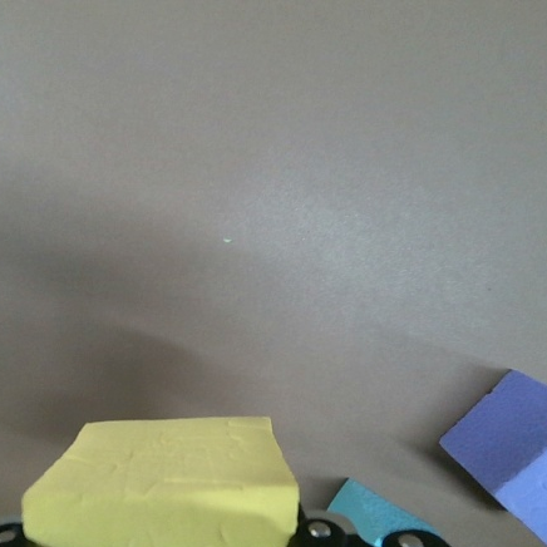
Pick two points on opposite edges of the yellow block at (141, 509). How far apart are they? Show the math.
True size ≈ 6.2 cm
Edges: (23, 509), (296, 509)
Size in pixels = 296 − 23 = 273 px
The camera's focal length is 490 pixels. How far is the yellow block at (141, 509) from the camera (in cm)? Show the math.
Depth = focal length × true size / size in pixels = 490 × 6.2 / 273 = 11.1 cm
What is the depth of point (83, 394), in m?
0.277
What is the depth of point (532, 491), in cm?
21.6
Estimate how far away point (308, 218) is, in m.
0.260
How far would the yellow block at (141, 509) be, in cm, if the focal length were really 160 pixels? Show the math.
Depth = focal length × true size / size in pixels = 160 × 6.2 / 273 = 3.6 cm
